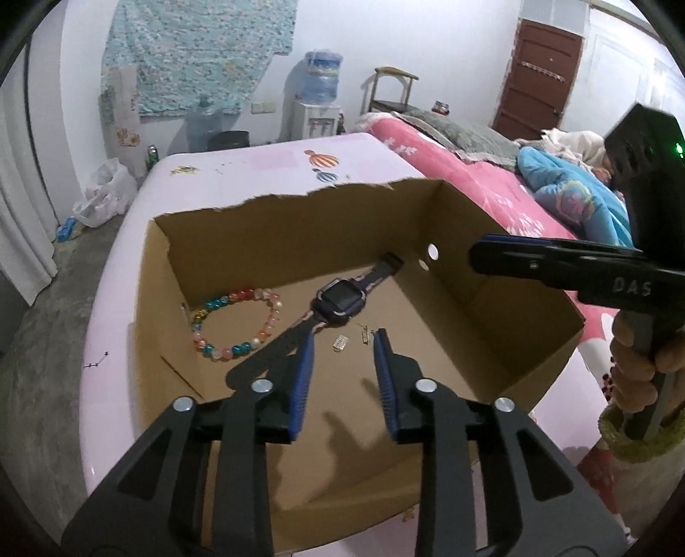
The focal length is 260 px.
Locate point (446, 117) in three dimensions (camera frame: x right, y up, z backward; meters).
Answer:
(0.324, 0.496, -0.690)

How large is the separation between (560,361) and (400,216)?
21.8 cm

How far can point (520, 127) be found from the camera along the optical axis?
204.3cm

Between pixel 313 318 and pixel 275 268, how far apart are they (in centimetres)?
6.2

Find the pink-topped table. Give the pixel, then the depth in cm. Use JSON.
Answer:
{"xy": [266, 163], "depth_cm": 48.4}

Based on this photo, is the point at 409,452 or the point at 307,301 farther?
the point at 307,301

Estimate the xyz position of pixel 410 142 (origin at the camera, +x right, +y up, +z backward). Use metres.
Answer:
(0.166, 0.327, -0.592)

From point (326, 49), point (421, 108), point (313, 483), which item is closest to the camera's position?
point (313, 483)

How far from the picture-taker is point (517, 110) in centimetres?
198.9

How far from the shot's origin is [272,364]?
0.694ft

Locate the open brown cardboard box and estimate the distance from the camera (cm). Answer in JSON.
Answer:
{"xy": [531, 339], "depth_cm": 20.6}

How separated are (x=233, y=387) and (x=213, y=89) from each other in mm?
1871

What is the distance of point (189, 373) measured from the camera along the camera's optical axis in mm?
160

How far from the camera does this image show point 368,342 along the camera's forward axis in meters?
0.24

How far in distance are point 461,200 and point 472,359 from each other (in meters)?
0.17

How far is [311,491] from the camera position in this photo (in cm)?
14.5

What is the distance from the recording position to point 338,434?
18.0 cm

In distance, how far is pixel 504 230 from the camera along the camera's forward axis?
21.6 centimetres

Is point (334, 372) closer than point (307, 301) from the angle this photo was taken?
Yes
